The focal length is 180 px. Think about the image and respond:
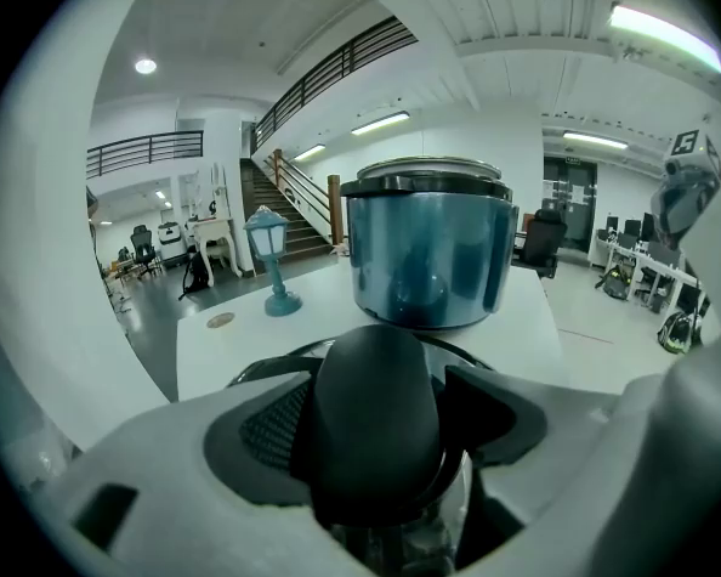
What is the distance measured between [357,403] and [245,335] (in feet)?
0.855

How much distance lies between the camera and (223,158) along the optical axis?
1.744 metres

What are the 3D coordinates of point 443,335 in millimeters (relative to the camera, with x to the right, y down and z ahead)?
(119, 69, 244)

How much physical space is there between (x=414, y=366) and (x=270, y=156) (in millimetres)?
5686

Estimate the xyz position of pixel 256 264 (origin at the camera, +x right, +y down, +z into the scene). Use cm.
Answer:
(-130.6, -29.8, 214.9)

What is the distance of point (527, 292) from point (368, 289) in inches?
15.36

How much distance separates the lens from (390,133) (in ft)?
9.677

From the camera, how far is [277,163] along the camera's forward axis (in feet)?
11.995

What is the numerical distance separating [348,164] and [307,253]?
8.724ft

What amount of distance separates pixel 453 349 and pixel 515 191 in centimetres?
325.3

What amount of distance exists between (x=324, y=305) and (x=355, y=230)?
0.176 metres

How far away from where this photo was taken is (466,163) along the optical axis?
14.9 cm

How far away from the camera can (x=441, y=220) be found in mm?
163

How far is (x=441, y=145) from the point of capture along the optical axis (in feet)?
8.065

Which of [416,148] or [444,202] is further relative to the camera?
[416,148]

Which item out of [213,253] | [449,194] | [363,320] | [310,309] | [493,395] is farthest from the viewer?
[213,253]

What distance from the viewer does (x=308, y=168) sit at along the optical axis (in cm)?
482.4

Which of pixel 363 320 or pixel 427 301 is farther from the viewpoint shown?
pixel 363 320

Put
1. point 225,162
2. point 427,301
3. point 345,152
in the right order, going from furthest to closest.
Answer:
point 345,152 → point 225,162 → point 427,301

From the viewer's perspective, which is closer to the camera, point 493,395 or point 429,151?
point 493,395

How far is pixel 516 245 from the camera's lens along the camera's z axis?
192.7cm

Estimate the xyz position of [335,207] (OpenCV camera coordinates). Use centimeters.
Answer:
(-41.6, -131.6, 281.2)

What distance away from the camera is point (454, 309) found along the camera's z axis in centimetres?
19.7
